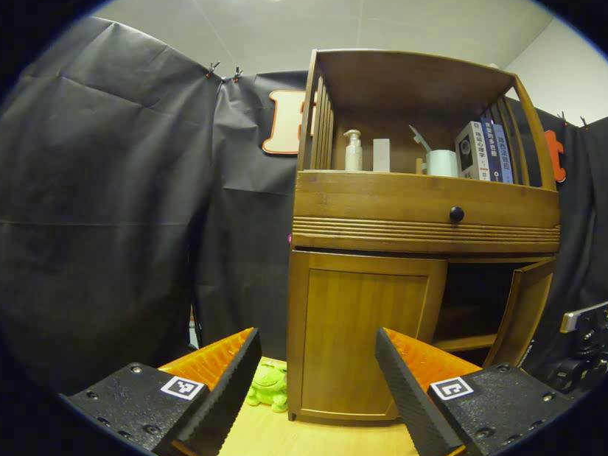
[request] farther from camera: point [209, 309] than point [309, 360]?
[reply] Yes.
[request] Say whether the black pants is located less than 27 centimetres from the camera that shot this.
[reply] No black pants in this image.
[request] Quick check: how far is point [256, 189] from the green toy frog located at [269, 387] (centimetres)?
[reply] 73.0
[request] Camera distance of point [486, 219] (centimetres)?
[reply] 30.6
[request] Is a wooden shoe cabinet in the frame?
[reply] Yes.
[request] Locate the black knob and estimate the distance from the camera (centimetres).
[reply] [456, 213], 31.6 centimetres
